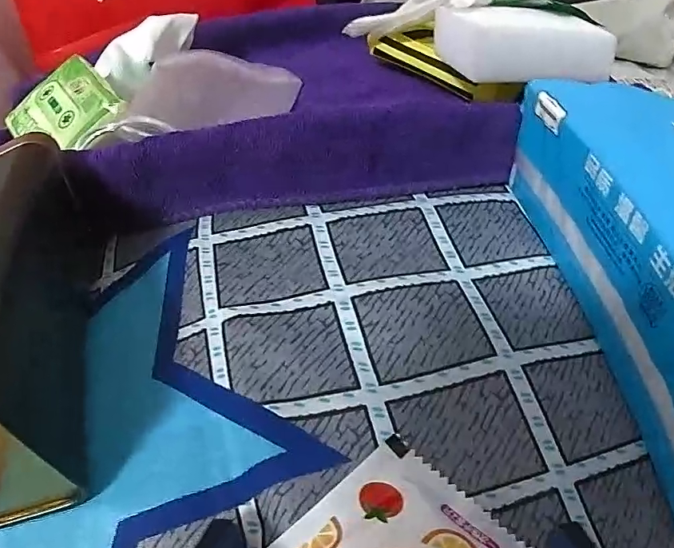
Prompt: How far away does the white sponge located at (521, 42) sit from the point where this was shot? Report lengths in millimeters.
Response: Roughly 203 millimeters.

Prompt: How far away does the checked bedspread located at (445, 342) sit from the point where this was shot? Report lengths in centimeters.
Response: 14.6 centimeters.

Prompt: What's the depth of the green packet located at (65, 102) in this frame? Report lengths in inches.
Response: The depth is 8.3 inches.

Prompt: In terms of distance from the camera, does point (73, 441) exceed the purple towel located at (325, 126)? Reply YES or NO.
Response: NO

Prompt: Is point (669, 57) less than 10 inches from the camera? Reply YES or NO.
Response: NO

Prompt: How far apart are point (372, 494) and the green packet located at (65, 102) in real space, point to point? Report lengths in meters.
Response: roughly 0.229 meters

